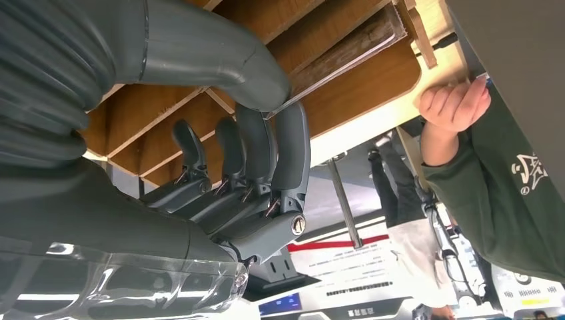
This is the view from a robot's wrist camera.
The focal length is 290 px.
Operator: Work out how far point (455, 123) is from the camera's viewpoint.
a: 84.2 cm
b: 43.3 cm
c: 163.5 cm
d: 22.3 cm
Robot: b
Operator: Work out how far point (478, 180) is from the camera's viewpoint.
a: 61.7 cm
b: 19.3 cm
c: 34.5 cm
d: 110.5 cm
Robot: a
Operator: Work out how far point (132, 98) is from the camera's viewpoint.
a: 29.2 cm
b: 46.9 cm
c: 18.2 cm
d: 11.3 cm
Robot: c
Operator: Work out how far point (472, 87) is from the camera's viewpoint.
a: 18.9 cm
b: 8.8 cm
c: 87.4 cm
d: 40.6 cm
Robot: d
Operator: Work out how far point (463, 110) is from the camera's viewpoint.
a: 70.1 cm
b: 41.6 cm
Robot: b
Operator: Work out how far point (458, 163) is from the camera's viewpoint.
a: 100.0 cm
b: 38.5 cm
c: 62.1 cm
Robot: c
